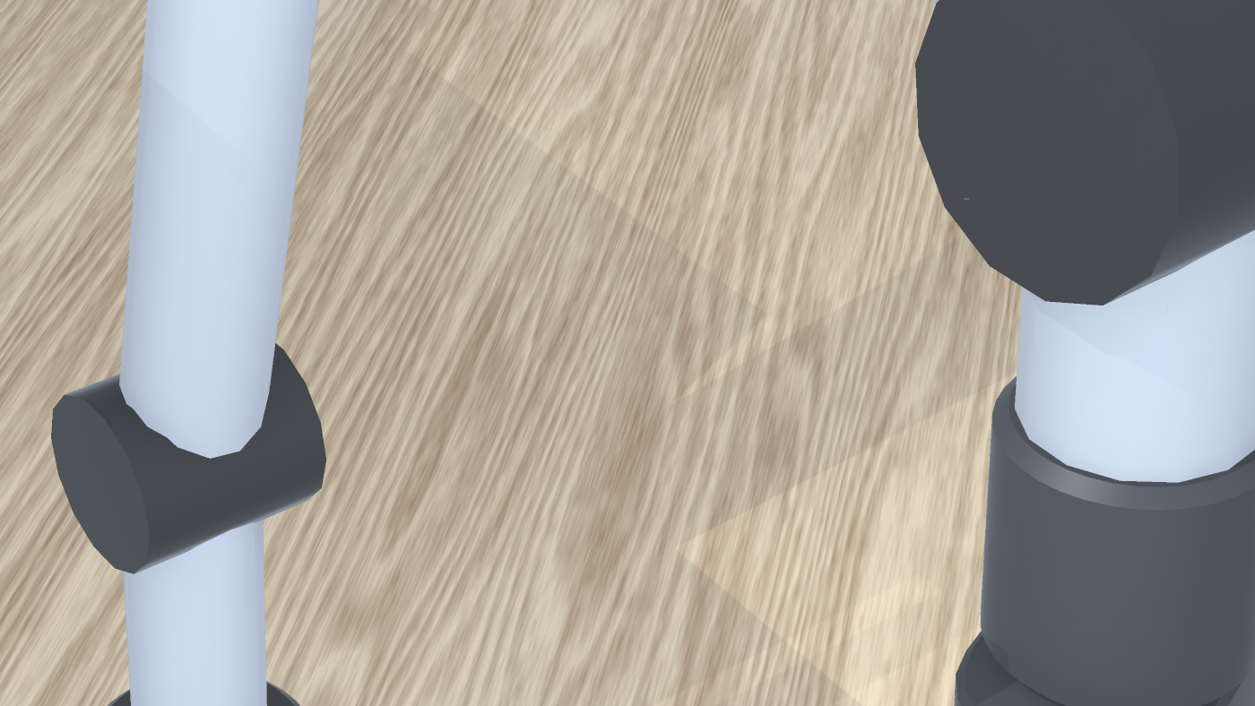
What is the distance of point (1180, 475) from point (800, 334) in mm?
754

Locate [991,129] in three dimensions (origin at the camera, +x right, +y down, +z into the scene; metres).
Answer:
(0.063, -0.039, 0.470)

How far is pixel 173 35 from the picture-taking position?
744mm

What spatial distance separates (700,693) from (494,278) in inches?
11.65

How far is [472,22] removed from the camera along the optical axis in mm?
1474

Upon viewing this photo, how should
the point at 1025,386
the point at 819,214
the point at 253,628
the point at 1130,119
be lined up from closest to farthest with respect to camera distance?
1. the point at 1130,119
2. the point at 1025,386
3. the point at 253,628
4. the point at 819,214

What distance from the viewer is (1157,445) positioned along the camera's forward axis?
492 millimetres

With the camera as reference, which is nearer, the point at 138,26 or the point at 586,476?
the point at 586,476

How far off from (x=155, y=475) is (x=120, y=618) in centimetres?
23.1

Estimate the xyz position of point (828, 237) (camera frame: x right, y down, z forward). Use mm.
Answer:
(98, -56, 1318)

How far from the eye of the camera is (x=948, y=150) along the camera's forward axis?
1.576 ft

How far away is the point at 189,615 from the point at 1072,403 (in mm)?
466

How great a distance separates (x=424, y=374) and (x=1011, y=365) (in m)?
0.269

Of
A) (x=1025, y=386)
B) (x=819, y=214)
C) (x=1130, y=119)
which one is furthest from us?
(x=819, y=214)

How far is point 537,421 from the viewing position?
118.1cm

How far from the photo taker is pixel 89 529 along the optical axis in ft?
2.901

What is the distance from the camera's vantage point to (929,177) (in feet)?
4.495

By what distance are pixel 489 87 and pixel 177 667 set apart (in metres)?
0.572

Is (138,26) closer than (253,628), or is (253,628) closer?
(253,628)

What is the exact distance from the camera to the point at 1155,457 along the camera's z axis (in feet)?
1.620

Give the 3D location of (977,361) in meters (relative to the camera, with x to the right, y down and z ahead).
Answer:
(0.161, 0.004, 1.239)

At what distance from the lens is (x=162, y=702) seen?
0.919 metres
